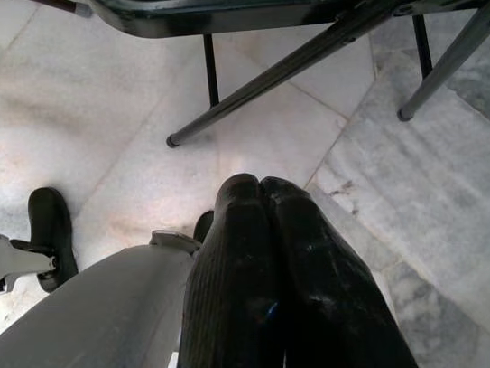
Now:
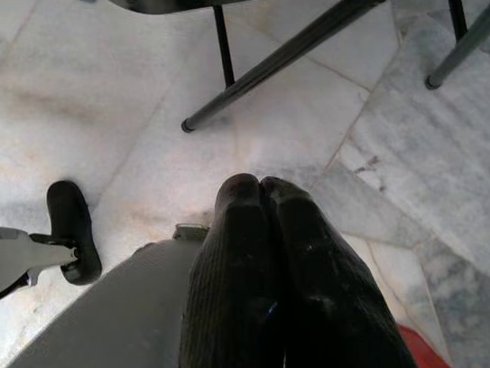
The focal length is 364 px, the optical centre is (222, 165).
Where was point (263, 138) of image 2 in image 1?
[244, 158]
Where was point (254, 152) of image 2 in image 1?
[234, 170]
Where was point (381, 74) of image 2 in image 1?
[357, 104]
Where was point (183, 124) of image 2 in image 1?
[168, 139]
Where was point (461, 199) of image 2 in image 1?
[427, 225]
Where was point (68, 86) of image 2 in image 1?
[58, 96]
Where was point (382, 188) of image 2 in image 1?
[354, 211]
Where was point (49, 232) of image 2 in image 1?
[28, 239]
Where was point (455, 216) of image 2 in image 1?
[421, 241]
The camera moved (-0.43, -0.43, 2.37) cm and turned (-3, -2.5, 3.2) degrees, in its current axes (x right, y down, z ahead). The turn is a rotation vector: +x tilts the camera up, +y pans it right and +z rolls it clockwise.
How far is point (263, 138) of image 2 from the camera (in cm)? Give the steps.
Same point in image 1: (244, 158)
Lens distortion: small
Without the rotation = (244, 158) rotated by (3, 2.5, -3.2) degrees = (259, 137)
Shift in x = 259 - 263 = -4 px, too small to triangulate
Depth by eye ≈ 64.7 cm
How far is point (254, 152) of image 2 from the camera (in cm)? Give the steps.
Same point in image 1: (234, 170)
Lens distortion: small
Without the rotation = (234, 170) rotated by (3, 2.5, -3.2) degrees = (250, 150)
Shift in x = 250 - 254 = -4 px, too small to triangulate
Depth by eye ≈ 64.8 cm
